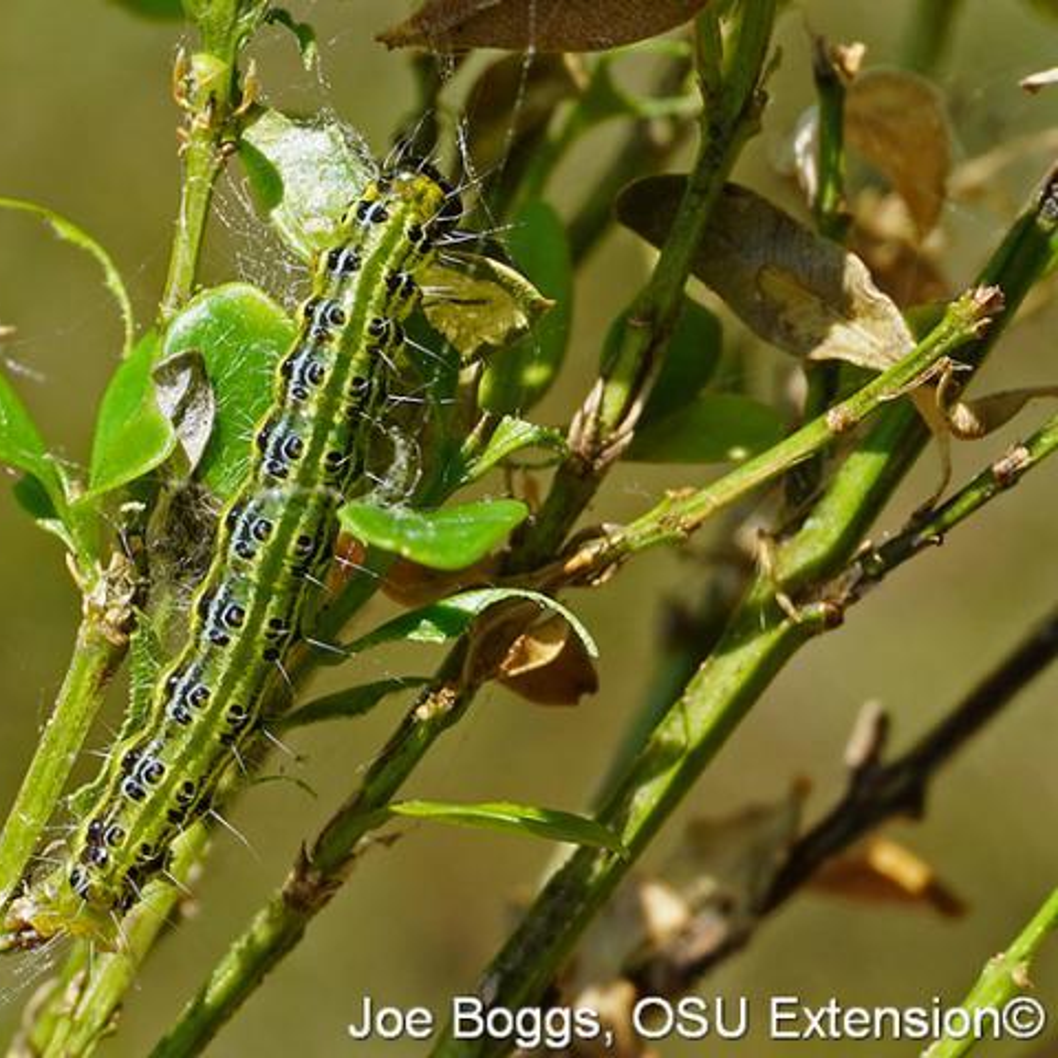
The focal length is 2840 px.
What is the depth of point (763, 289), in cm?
13.3
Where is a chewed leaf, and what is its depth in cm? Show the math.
Position in the image: (779, 276)
Opposite edges: (629, 186), (904, 351)
Span in pixels = √((904 - 629)² + (351 - 186)²) = 321 px
True span ≈ 1.5 cm
Depth = focal length · true span / span in pixels = 2840 · 1.5 / 321 = 13.3 cm
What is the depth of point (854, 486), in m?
0.132
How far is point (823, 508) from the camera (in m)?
0.133
